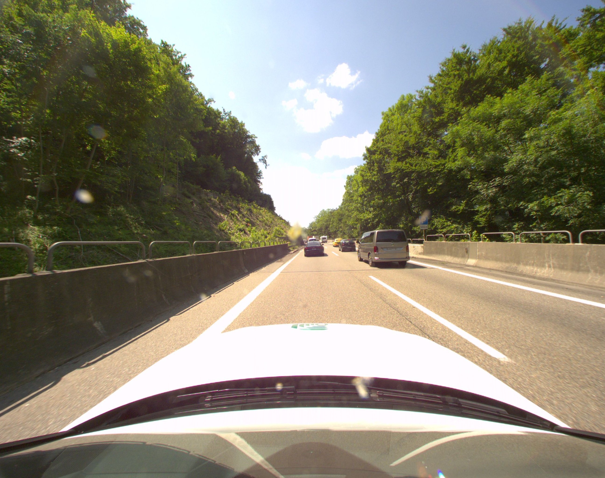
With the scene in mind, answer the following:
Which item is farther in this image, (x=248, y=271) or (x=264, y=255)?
(x=264, y=255)

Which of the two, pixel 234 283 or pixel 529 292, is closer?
pixel 529 292

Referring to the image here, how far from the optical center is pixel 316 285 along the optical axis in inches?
300

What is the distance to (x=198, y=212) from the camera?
33383mm

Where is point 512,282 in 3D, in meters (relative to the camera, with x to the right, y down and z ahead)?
(6.70, 1.42, 7.35)

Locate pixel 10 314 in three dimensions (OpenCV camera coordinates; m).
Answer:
(-3.30, 0.84, 2.52)

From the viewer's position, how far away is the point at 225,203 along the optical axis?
150 feet

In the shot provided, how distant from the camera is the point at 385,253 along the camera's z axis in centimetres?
1094

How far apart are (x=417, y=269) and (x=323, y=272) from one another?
446cm

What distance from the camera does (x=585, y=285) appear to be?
6.35m

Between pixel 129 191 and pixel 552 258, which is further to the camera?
pixel 129 191

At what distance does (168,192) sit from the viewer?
3072 centimetres

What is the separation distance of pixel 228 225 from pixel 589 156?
36.0 metres

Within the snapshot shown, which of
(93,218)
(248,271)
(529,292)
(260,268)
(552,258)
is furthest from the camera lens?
(93,218)

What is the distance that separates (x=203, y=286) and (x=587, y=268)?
11111 mm

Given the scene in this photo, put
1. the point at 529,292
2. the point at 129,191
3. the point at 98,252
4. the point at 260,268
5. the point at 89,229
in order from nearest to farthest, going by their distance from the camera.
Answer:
the point at 529,292
the point at 260,268
the point at 98,252
the point at 89,229
the point at 129,191

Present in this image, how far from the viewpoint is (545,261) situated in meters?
7.59

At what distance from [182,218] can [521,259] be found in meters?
30.6

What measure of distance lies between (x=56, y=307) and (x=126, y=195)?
26899 millimetres

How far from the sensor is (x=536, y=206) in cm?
1129

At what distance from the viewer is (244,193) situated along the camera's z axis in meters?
73.0

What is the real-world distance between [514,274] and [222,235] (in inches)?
1015

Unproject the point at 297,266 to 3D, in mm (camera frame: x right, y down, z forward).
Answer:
(-523, 1691, 13391)
